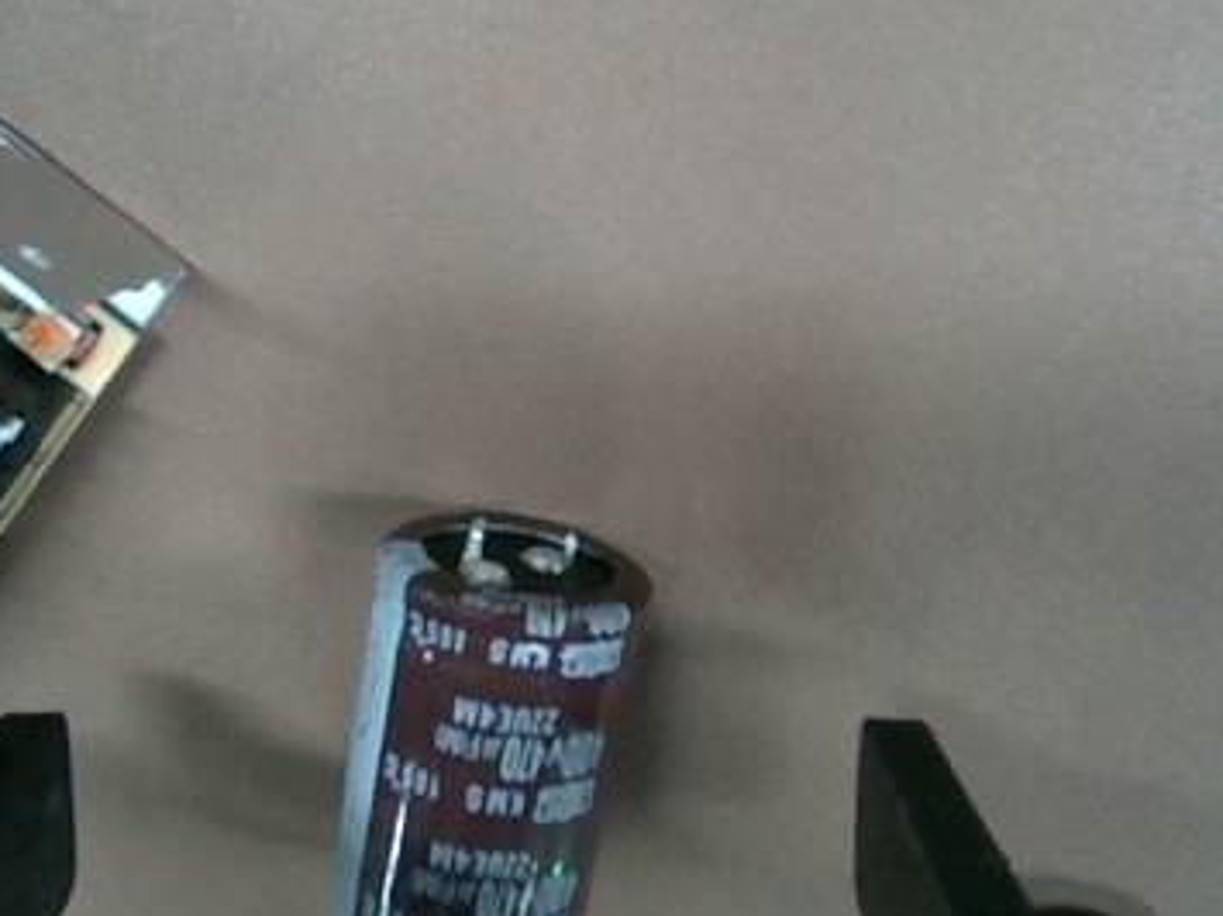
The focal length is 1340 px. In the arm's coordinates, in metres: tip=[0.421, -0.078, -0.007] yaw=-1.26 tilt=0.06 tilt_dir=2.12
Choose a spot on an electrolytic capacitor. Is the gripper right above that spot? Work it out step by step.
Electrolytic capacitor: pixel (480, 766)
Where the gripper would land: (464, 791)
Offset right in the image ≈ 0.005 m
Offset up in the image ≈ 0.015 m
Image right, in the arm's axes = (cos(yaw), sin(yaw)) = (cos(-1.26), sin(-1.26)) = (0.306, -0.952)
Image up, in the arm's axes = (-sin(yaw), cos(yaw)) = (0.952, 0.306)
Move = offset right · image right + offset up · image up = 0.005 · (0.306, -0.952) + 0.015 · (0.952, 0.306) = (0.016, 0.000) m
Goal = tip + move = (0.421, -0.078) + (0.016, 0.000) = (0.437, -0.078) m
Distance to move = √(0.016² + 0.000²) = 0.016 m
Lined up (within 0.02 m)? 0.016 < 0.02, so yes
